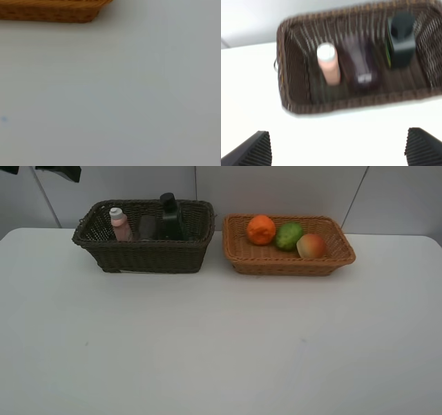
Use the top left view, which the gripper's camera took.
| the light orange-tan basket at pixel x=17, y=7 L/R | Left |
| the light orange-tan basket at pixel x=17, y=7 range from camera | 51.9 cm |
